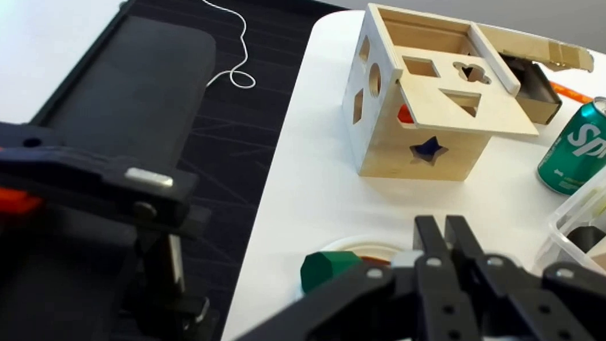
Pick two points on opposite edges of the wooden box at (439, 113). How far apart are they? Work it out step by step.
Actual size ≈ 20.1 cm
Opposite edges: (429, 179), (456, 19)
Size in the image = √((456 - 429)² + (179 - 19)²) = 162 px
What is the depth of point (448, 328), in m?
0.091
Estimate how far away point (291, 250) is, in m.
0.402
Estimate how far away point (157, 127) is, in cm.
25.5
